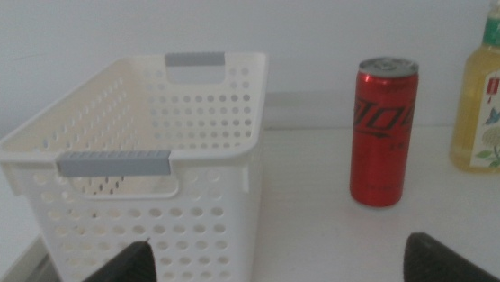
Lateral offset, tool tip to the bottle? (in cm) Write numbers in words.
Answer: twenty-three centimetres to the right
Relative to the gripper's current aim, how far over and up or down is the red can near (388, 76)? (in cm) Write numbers in words.
Answer: ten centimetres to the right; one centimetre up
